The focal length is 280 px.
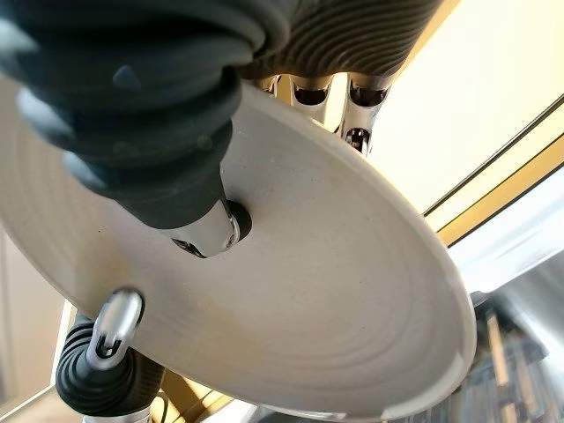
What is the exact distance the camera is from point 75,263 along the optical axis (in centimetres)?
17.5

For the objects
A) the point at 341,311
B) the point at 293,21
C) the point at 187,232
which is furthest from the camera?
the point at 341,311

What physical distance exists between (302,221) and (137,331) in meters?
0.144

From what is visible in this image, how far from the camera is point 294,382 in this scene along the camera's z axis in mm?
202

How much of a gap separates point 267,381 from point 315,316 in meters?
0.076

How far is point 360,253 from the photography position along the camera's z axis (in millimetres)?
125

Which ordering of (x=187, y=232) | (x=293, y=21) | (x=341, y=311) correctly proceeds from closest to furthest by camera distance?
(x=293, y=21) < (x=187, y=232) < (x=341, y=311)

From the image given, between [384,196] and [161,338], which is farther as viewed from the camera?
[161,338]

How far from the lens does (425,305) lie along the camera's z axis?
12.3 centimetres

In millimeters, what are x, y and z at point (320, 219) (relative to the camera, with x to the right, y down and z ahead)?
(23, -2, 123)

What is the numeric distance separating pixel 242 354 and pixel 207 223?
157mm

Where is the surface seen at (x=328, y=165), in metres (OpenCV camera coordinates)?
(0.020, -0.020, 0.093)

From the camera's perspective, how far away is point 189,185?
6.4 centimetres

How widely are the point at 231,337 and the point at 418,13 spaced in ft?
0.677

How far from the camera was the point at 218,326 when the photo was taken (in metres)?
0.207

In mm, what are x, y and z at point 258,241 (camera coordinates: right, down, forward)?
(-5, 9, 149)

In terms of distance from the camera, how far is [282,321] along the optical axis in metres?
0.185

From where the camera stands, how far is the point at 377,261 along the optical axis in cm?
12.3

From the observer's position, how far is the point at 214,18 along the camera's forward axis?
1.79 inches

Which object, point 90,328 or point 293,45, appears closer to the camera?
point 293,45

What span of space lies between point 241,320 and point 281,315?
0.109ft

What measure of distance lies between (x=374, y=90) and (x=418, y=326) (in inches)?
4.29

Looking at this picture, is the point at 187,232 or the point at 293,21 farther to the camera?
the point at 187,232
